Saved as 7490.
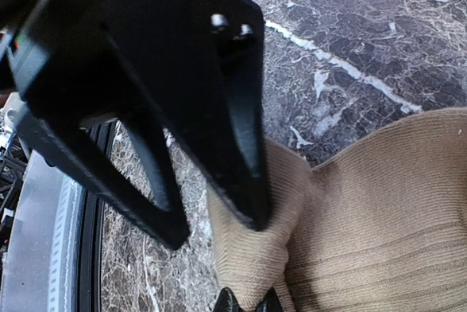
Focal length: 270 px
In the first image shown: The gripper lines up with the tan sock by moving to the right.
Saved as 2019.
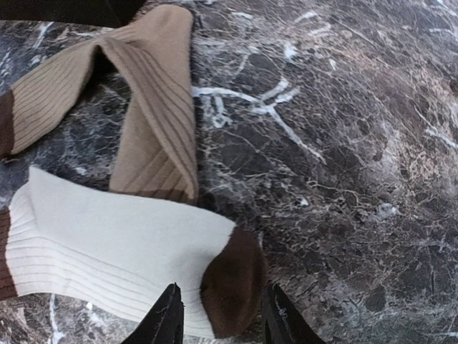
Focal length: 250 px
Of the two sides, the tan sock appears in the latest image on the left.
